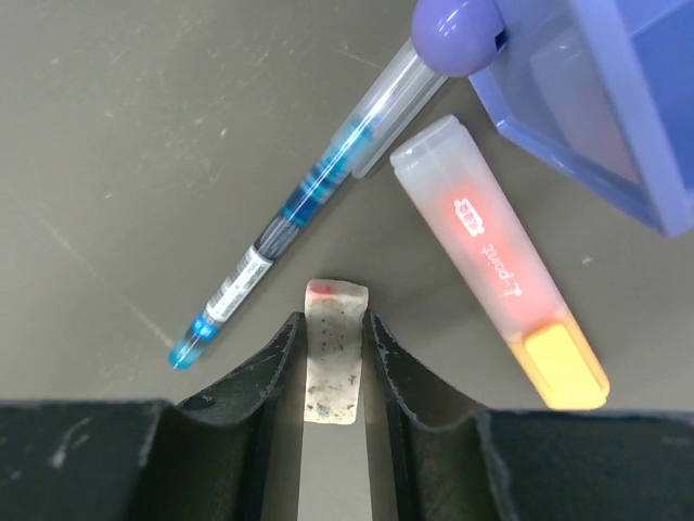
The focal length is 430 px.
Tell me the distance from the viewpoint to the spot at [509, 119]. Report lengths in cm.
around 11.9 cm
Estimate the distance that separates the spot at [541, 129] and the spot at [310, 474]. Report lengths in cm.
around 17.0 cm
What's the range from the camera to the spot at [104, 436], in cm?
around 3.2 cm
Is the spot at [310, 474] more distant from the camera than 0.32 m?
no
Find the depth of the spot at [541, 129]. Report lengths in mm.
around 96 mm
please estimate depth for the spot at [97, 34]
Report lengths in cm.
around 11.9 cm
